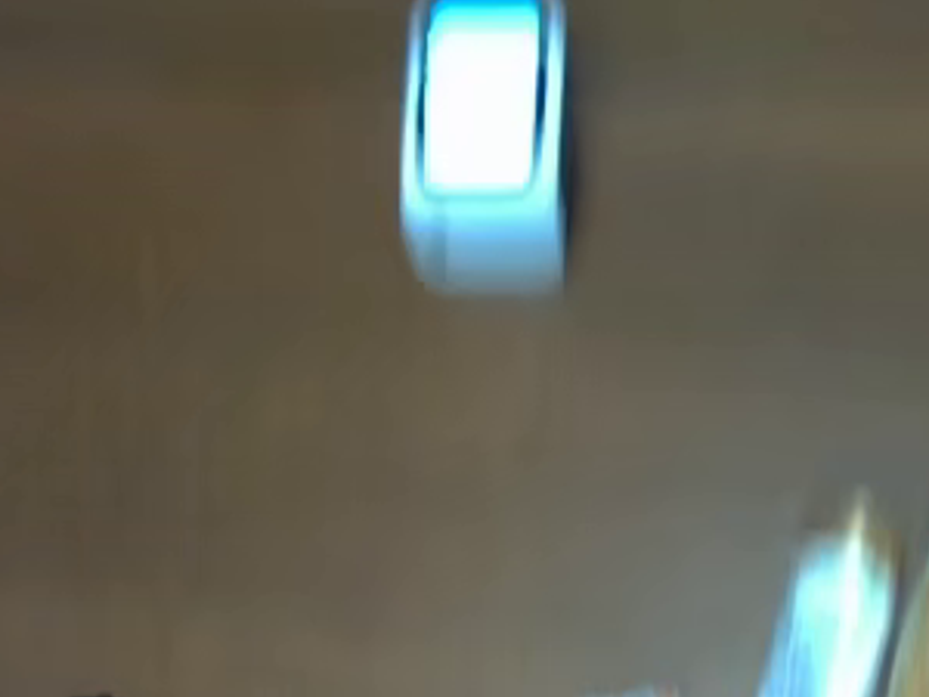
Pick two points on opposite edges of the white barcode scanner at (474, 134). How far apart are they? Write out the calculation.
Physical size ≈ 9.0 cm
Endpoints: (404, 134), (562, 134)
Apparent size = 562 - 404 = 158 px
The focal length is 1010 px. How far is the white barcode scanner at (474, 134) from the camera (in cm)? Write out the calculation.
Depth = focal length · physical size / apparent size = 1010 · 9.0 / 158 = 57.5 cm
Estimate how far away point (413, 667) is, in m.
0.493
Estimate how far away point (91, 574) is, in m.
0.541
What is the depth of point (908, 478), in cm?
50.3
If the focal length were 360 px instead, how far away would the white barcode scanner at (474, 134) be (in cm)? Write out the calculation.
Depth = focal length · physical size / apparent size = 360 · 9.0 / 158 = 20.5 cm
